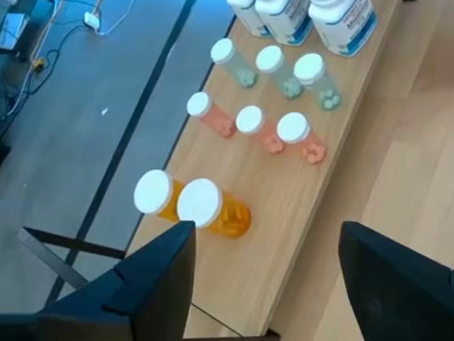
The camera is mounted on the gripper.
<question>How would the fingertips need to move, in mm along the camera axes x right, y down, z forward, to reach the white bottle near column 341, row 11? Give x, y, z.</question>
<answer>[87, -167, 232]</answer>
